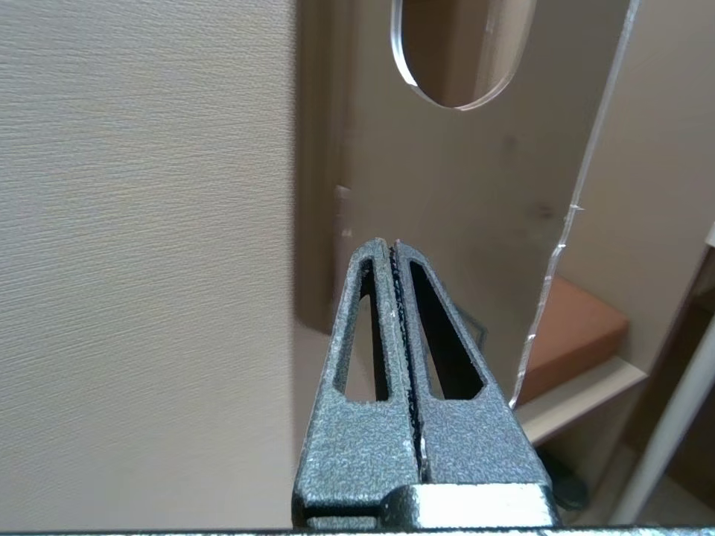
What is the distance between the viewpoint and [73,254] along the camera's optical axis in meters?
0.155

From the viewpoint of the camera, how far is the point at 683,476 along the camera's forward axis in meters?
1.146

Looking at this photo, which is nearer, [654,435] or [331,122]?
[331,122]

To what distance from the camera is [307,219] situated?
19.9 centimetres

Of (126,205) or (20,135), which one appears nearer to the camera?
(20,135)

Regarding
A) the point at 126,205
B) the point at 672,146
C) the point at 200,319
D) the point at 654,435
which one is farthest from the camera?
the point at 654,435

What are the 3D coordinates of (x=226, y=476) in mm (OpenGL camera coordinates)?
(-66, -106, -241)

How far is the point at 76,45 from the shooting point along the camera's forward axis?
0.439ft

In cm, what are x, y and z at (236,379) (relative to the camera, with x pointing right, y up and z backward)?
(-5.5, -5.1, -21.8)

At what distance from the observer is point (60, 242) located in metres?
0.151

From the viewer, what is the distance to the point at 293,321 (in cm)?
22.4

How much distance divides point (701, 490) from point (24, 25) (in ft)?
4.759

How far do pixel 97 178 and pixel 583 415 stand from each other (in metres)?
0.794

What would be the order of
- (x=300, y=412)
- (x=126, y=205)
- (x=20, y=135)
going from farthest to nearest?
(x=300, y=412)
(x=126, y=205)
(x=20, y=135)

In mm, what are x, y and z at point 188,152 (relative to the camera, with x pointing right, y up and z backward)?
(-58, 39, -163)

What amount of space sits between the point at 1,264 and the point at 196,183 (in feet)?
0.211

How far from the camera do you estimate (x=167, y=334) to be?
18.8 cm

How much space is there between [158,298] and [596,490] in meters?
1.089

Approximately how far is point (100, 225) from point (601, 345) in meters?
0.833

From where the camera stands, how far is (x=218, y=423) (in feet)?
0.733

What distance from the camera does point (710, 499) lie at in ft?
3.627

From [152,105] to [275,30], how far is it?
48 mm

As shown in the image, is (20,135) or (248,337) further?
(248,337)
